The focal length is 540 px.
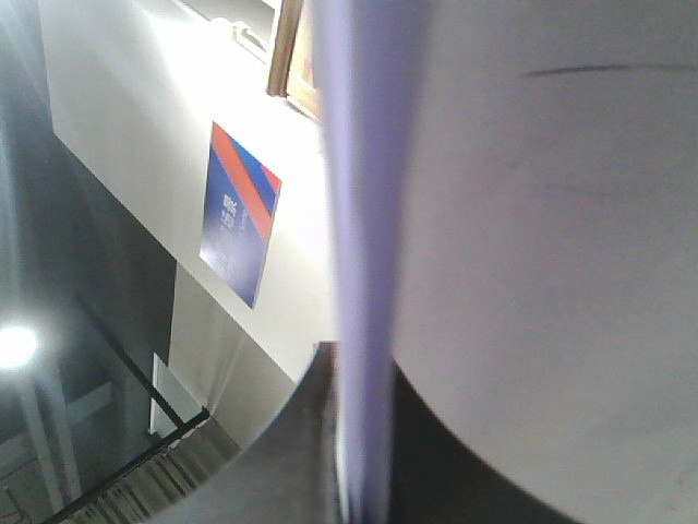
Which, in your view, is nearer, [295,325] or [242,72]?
[242,72]

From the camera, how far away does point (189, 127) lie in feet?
5.675

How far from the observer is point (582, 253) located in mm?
457

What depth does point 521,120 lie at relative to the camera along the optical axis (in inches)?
17.26

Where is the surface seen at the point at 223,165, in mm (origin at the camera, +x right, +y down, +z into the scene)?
(-382, -236, 1678)

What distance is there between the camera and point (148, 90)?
5.911ft

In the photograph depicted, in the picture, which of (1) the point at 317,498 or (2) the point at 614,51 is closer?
(1) the point at 317,498

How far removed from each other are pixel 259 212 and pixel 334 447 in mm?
1589

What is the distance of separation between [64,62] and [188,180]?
0.777m

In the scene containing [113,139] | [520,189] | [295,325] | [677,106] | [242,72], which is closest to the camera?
[677,106]

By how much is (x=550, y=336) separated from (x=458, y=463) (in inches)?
17.96

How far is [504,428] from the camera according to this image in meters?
0.539

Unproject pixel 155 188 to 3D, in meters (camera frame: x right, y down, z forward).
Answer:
(-0.705, -0.197, 2.009)

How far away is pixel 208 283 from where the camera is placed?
2.007 m

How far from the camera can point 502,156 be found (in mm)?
458

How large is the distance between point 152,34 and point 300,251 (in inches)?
32.11

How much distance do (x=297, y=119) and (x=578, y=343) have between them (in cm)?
105.9

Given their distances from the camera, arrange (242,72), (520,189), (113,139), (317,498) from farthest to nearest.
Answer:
(113,139) > (242,72) > (520,189) > (317,498)

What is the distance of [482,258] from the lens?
1.661ft

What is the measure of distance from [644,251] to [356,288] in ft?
1.378

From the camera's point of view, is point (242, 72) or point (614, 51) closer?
point (614, 51)

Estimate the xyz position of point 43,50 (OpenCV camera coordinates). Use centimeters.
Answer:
(-124.9, -78.6, 226.1)

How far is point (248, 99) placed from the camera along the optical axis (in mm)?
1503
